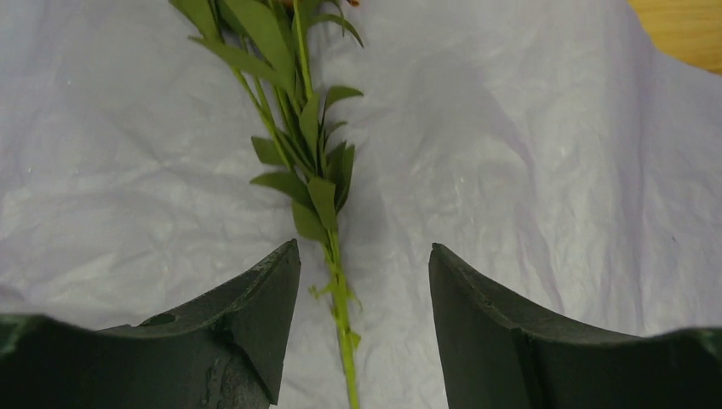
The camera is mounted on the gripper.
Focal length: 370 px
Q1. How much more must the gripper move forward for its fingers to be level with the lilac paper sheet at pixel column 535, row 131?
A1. 8 centimetres

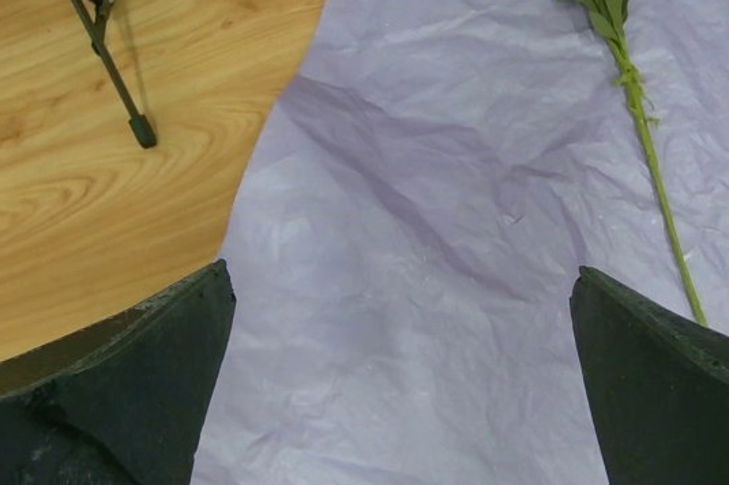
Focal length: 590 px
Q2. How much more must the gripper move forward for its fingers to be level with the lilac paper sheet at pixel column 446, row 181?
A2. 15 centimetres

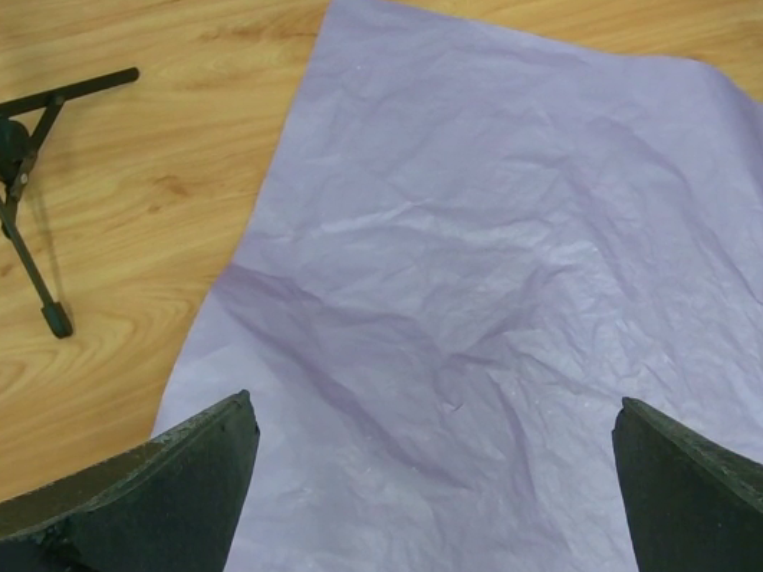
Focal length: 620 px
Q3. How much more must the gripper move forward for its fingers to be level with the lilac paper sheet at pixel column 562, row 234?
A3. 24 centimetres

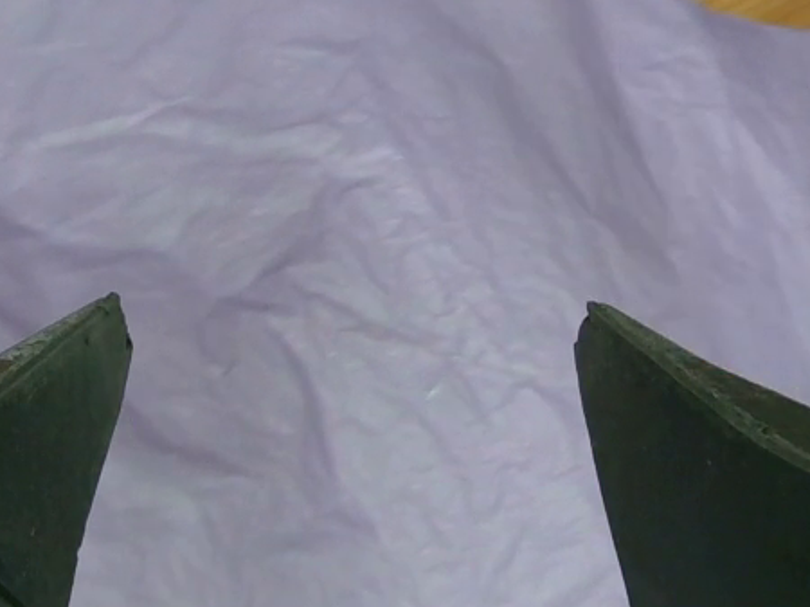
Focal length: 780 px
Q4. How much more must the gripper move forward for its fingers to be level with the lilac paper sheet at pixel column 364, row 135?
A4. 22 centimetres

